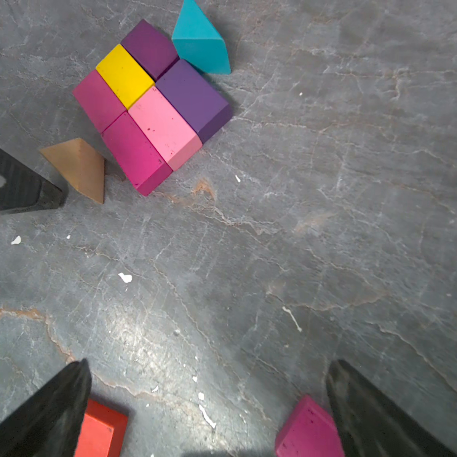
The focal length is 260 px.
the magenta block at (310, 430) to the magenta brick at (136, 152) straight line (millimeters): 190
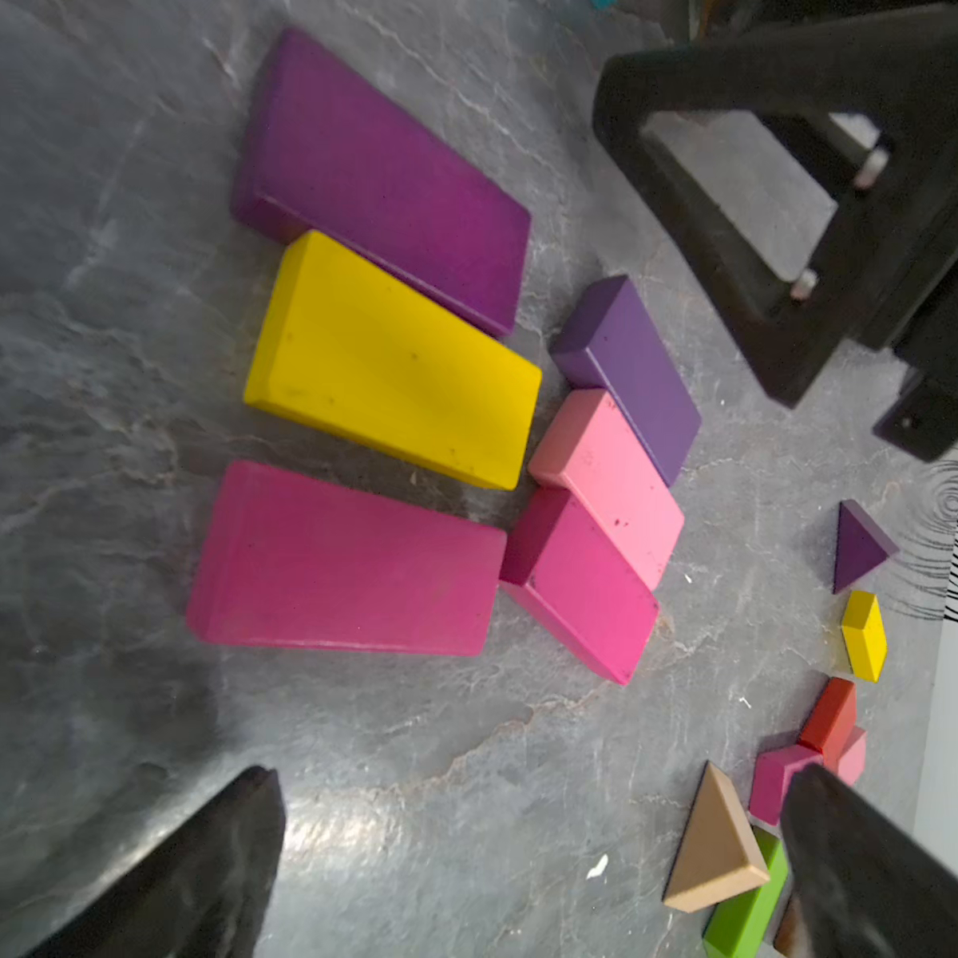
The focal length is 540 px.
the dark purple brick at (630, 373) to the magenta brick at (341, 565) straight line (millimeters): 99
